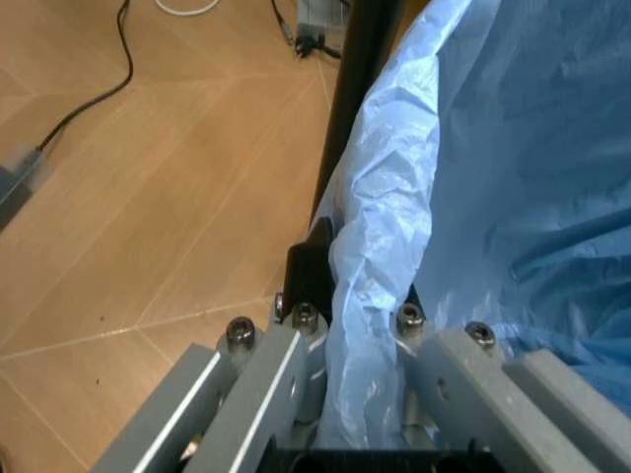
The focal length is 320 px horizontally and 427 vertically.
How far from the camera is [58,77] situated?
25.89 inches

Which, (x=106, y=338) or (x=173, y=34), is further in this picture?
(x=173, y=34)

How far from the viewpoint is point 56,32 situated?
0.70m

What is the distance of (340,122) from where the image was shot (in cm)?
33.1

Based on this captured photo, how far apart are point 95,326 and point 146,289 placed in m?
0.08

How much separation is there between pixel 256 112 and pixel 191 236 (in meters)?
0.25

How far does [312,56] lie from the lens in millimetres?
769

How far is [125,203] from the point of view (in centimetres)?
57.8

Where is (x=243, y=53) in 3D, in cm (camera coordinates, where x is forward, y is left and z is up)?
(74.5, 16.8, 31.9)

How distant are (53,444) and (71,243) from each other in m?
0.24

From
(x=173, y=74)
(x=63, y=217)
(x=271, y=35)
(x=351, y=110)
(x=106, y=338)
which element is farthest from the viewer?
(x=271, y=35)

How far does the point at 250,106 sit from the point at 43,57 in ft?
1.45

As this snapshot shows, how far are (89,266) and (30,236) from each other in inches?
4.38

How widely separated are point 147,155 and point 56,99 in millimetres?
215

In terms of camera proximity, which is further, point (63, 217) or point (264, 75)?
point (264, 75)

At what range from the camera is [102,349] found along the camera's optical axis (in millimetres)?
488

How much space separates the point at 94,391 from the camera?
466 mm

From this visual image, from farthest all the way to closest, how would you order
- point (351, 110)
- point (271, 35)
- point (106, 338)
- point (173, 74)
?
point (271, 35), point (173, 74), point (106, 338), point (351, 110)

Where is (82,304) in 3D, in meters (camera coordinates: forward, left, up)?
(0.507, 0.373, -0.082)

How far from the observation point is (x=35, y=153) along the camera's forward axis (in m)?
0.57

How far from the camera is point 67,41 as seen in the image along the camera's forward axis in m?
0.69

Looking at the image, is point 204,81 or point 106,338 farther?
point 204,81

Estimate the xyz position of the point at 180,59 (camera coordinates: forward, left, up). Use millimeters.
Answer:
(717, 302, 298)
